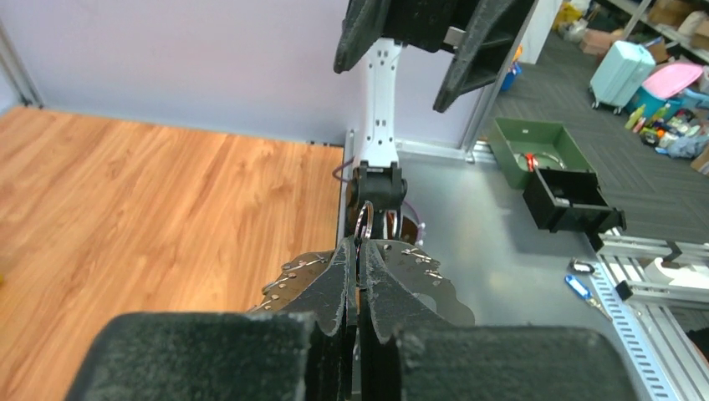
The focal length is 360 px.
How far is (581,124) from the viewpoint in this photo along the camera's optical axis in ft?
9.627

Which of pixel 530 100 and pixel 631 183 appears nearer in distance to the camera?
pixel 631 183

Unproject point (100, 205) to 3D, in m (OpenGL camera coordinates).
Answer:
(-0.445, -0.002, -0.613)

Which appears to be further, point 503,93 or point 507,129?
point 503,93

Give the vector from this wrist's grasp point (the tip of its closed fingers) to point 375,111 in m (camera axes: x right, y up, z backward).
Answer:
(0.022, 0.149, -0.364)

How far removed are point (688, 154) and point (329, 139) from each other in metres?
3.256

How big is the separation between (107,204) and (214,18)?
402 millimetres

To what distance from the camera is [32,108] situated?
30.20 inches

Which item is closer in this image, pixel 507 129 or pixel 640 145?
pixel 507 129

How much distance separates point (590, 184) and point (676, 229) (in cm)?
196.1

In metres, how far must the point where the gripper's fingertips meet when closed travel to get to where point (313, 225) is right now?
0.510

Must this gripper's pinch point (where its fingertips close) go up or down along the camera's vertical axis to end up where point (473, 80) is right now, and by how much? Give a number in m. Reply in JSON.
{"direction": "up", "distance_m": 0.084}

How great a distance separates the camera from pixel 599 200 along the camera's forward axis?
0.750 m

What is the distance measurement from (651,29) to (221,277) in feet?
17.371

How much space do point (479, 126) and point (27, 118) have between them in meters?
0.973

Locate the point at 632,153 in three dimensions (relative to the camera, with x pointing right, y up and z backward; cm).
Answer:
(206.8, 38.6, -272.5)

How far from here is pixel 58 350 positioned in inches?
17.51

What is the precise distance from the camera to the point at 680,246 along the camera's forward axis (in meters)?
0.727

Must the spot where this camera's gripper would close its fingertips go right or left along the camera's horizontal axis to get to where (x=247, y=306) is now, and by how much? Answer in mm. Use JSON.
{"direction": "left", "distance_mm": 164}

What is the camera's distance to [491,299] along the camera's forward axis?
1.943 feet

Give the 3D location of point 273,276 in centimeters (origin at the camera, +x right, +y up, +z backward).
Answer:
(-13.6, -11.3, -56.5)

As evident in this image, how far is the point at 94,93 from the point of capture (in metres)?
0.811

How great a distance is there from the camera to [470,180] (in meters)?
0.809

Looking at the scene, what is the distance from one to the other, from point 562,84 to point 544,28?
60.3cm

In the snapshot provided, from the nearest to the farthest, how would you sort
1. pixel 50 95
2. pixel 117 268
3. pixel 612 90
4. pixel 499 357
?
pixel 499 357, pixel 117 268, pixel 50 95, pixel 612 90

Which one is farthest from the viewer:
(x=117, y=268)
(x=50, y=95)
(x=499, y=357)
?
(x=50, y=95)

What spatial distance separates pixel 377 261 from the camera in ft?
0.384
